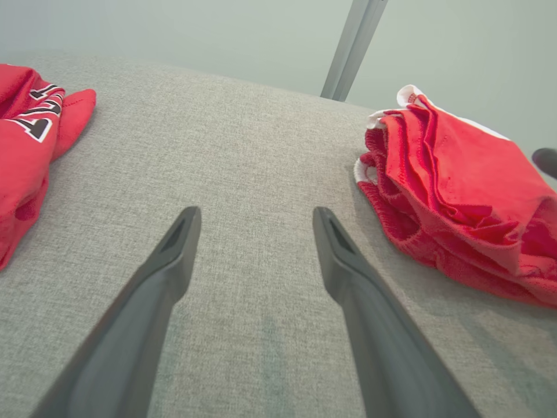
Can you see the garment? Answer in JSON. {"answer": true}
